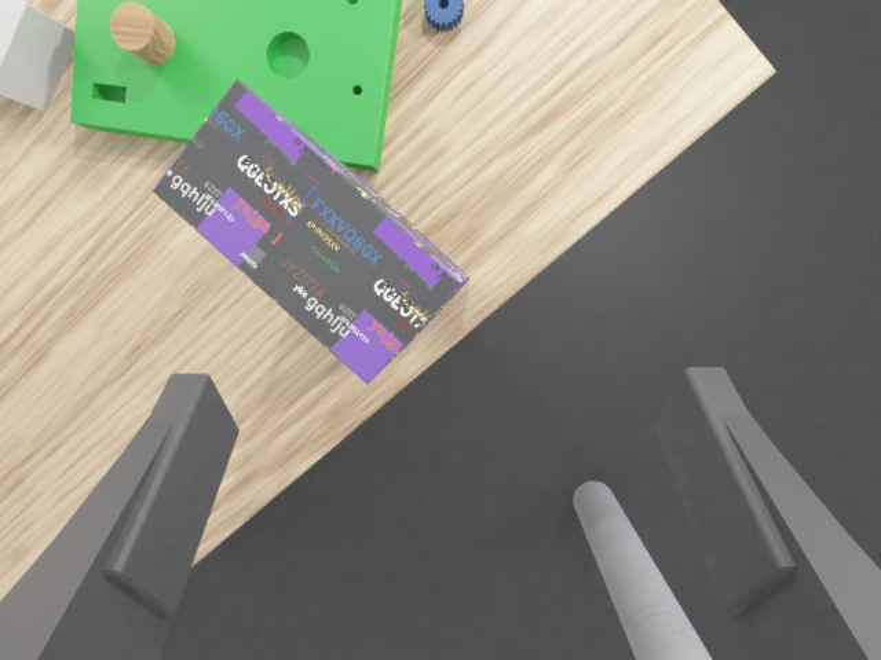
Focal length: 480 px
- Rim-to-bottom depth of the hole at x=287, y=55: 0.011 meters
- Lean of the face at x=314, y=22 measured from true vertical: 90 degrees
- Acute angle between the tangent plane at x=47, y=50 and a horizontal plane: 90 degrees
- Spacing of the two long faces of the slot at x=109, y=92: 0.011 meters
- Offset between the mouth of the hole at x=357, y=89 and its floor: 0.013 meters
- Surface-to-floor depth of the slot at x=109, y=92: 0.012 meters
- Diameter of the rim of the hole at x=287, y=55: 0.029 meters
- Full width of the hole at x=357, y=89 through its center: 0.007 meters
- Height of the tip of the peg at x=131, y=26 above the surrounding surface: 0.022 meters
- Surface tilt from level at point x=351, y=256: 0 degrees
